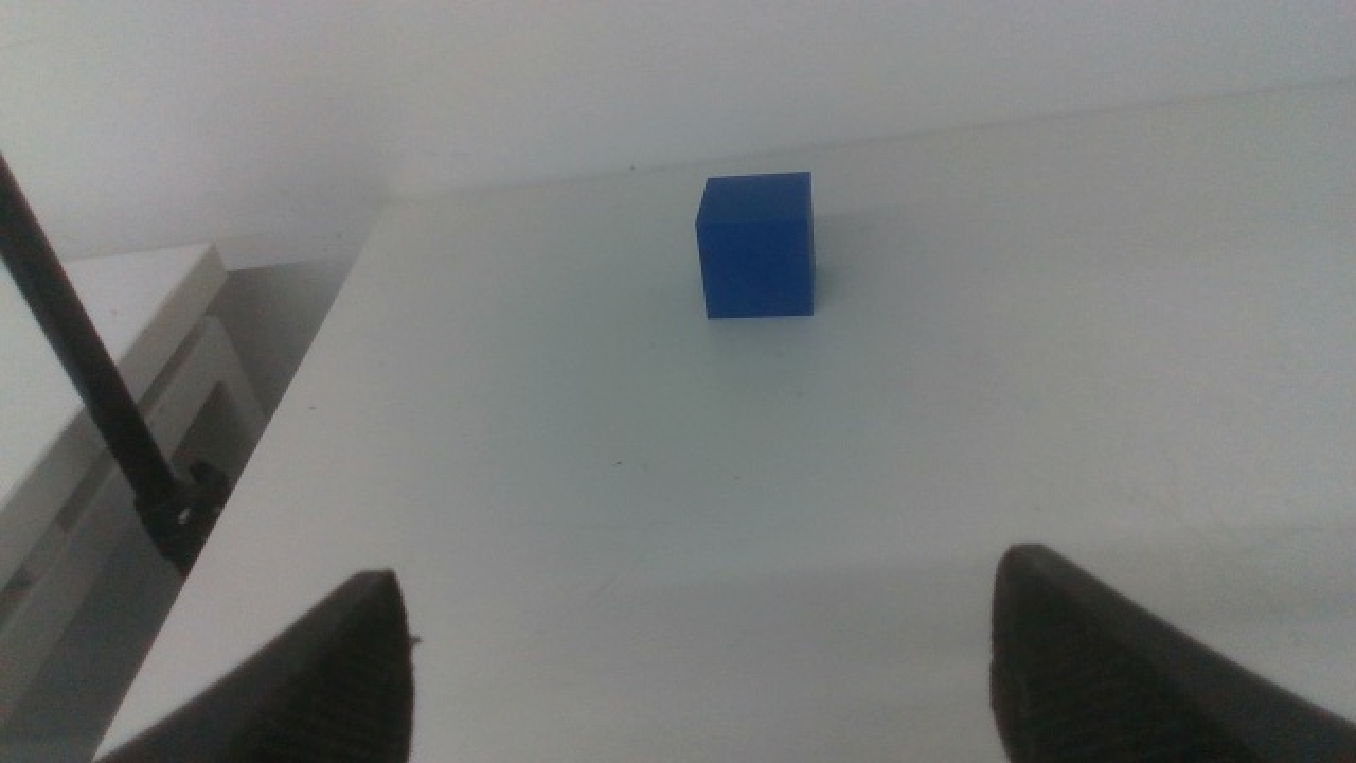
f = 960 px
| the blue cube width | 5 centimetres |
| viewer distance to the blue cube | 41 centimetres |
